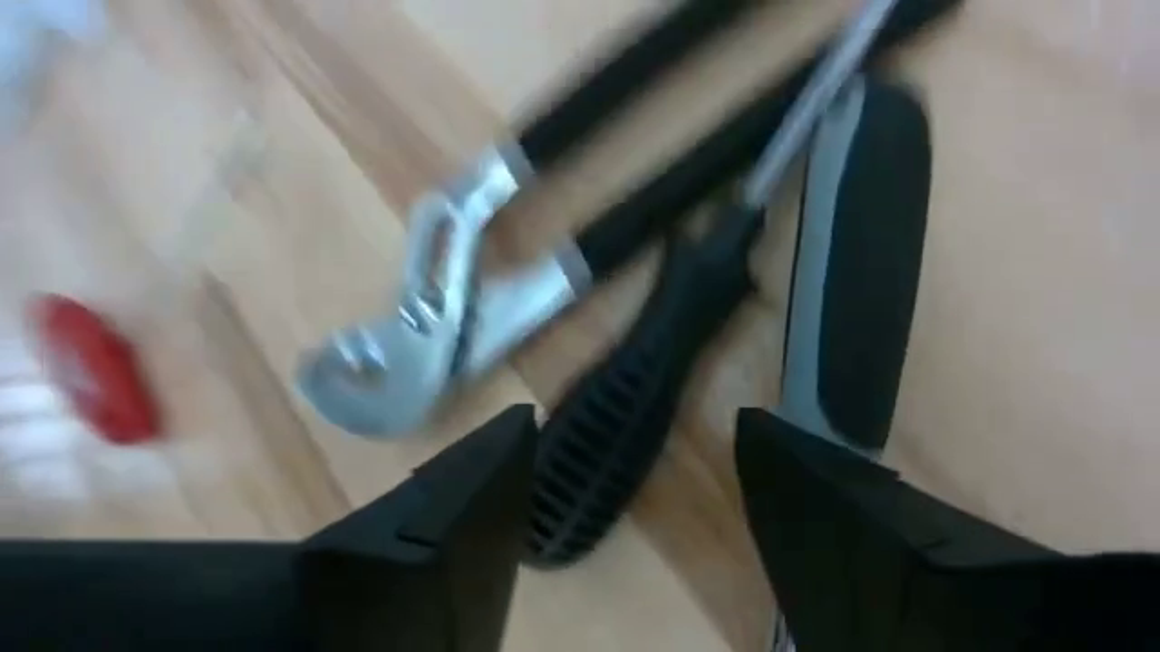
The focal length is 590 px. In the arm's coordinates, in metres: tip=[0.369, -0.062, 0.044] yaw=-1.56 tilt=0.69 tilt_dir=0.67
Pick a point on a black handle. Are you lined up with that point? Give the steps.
Black handle: at (606, 428)
Where the gripper would land if it went straight down: (697, 434)
Offset right in the image ≈ -0.015 m
Offset up in the image ≈ 0.001 m
Image right, in the arm's axes = (cos(yaw), sin(yaw)) = (cos(-1.56), sin(-1.56)) = (0.011, -1.000)
Image up, in the arm's axes = (-sin(yaw), cos(yaw)) = (1.000, 0.011)
Move = offset right × image right + offset up × image up = -0.015 × (0.011, -1.000) + 0.001 × (1.000, 0.011) = (0.001, 0.015) m
Goal = tip + move = (0.369, -0.062) + (0.001, 0.015) = (0.370, -0.047) m
Length of the move = √(0.001² + 0.015²) = 0.015 m
Lined up (within 0.02 m)? 0.015 < 0.02, so yes
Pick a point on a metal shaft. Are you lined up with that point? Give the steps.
Metal shaft: at (840, 66)
Where the gripper would land if it went straight down: (697, 434)
Offset right in the image ≈ 0.039 m
Offset up in the image ≈ 0.080 m
Image right, in the arm's axes = (cos(yaw), sin(yaw)) = (cos(-1.56), sin(-1.56)) = (0.011, -1.000)
Image up, in the arm's axes = (-sin(yaw), cos(yaw)) = (1.000, 0.011)
Move = offset right × image right + offset up × image up = 0.039 × (0.011, -1.000) + 0.080 × (1.000, 0.011) = (0.080, -0.038) m
Goal = tip + move = (0.369, -0.062) + (0.080, -0.038) = (0.449, -0.100) m
Length of the move = √(0.080² + (-0.038)²) = 0.089 m
Lined up (within 0.02 m)? 0.089 ≥ 0.02, so no
